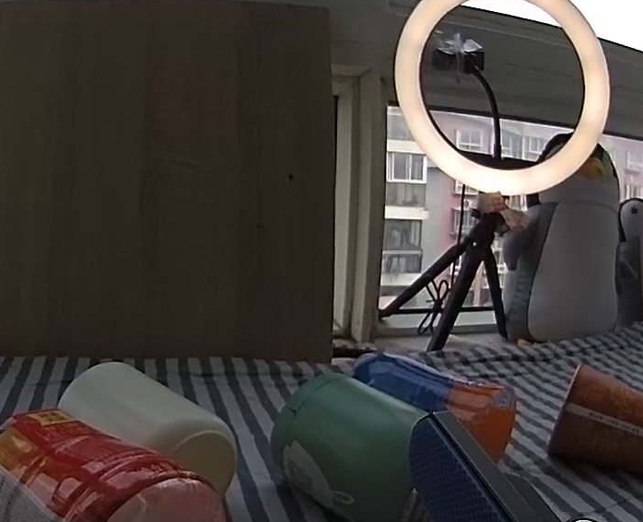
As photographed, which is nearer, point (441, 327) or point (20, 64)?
point (20, 64)

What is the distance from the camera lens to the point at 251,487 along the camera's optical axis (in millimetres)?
335

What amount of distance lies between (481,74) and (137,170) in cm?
41.2

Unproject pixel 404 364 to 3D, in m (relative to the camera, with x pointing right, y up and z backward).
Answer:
(0.063, -0.075, -0.413)

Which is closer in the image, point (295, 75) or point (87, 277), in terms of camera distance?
point (87, 277)

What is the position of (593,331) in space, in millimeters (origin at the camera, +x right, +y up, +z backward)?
(374, -95, -703)

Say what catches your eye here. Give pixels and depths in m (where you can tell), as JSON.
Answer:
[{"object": "wooden board", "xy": [93, 176], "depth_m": 0.544}, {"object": "blue-orange bottle", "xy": [438, 401]}, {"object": "green flask", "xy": [346, 452], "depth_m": 0.292}, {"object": "white cup", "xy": [153, 420], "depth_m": 0.277}, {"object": "red-labelled clear cup", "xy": [98, 521]}]

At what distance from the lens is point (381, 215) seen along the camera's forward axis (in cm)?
71.3

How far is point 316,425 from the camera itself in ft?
1.02

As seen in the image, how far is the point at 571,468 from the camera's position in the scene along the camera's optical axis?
0.37 meters

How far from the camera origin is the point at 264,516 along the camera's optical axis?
304 mm

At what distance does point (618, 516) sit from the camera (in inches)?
11.91

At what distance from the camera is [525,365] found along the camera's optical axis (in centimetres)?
59.8

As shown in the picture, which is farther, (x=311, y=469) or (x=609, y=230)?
(x=609, y=230)

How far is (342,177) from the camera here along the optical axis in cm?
71.2

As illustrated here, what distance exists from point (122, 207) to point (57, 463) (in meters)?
0.40

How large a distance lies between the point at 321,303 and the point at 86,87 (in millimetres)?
341

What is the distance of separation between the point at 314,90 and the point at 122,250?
0.892 ft
